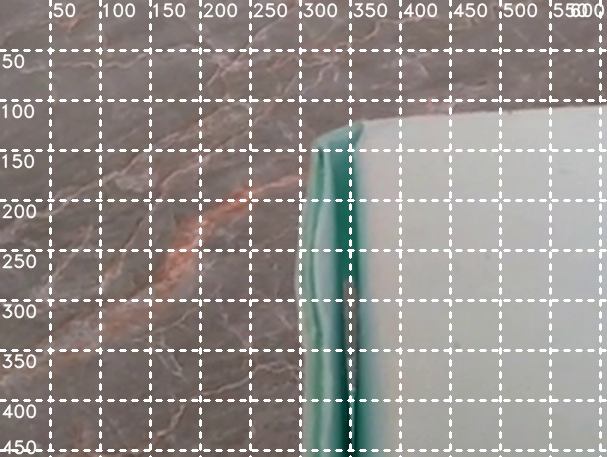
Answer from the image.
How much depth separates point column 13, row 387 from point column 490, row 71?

5.3 cm

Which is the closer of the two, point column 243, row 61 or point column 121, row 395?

point column 121, row 395

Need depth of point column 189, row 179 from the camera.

21.3 cm

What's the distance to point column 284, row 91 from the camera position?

23.2 cm

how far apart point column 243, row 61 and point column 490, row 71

6.9 cm

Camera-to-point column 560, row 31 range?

24.1 cm

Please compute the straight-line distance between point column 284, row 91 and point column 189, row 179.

3.9 cm

